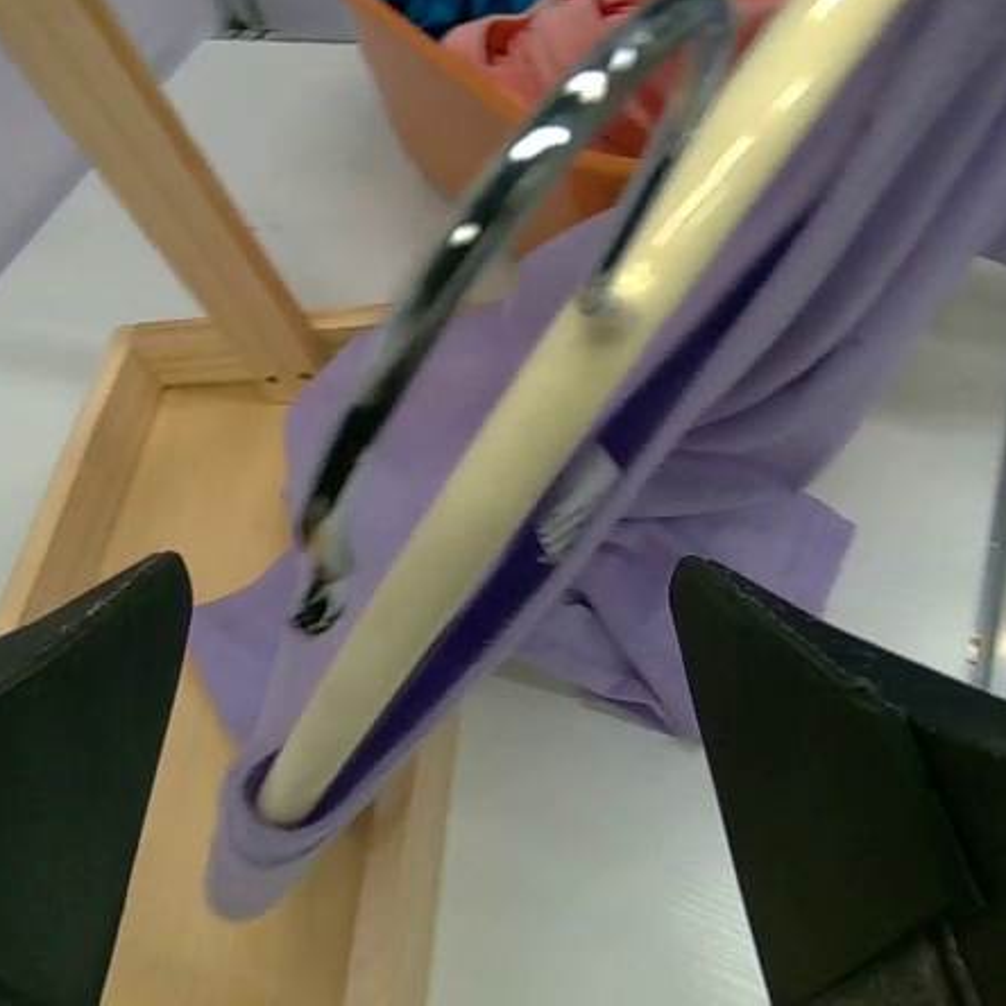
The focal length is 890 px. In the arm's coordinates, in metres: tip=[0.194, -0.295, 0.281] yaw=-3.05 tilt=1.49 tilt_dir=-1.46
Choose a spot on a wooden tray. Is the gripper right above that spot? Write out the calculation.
Wooden tray: pixel (171, 463)
Spot straight below the gripper: (600, 887)
Error right in the image ≈ -0.240 m
Error up in the image ≈ 0.246 m
Image right, in the arm's axes = (cos(yaw), sin(yaw)) = (cos(-3.05), sin(-3.05)) = (-0.996, -0.091)
Image up, in the arm's axes = (-sin(yaw), cos(yaw)) = (0.091, -0.996)
Move = error right × image right + error up × image up = -0.240 × (-0.996, -0.091) + 0.246 × (0.091, -0.996) = (0.261, -0.223) m
Target = tip + move = (0.194, -0.295) + (0.261, -0.223) = (0.455, -0.518) m
Length of the move = √(0.261² + (-0.223)²) = 0.343 m
Lined up (within 0.02 m)? 0.343 ≥ 0.02, so no
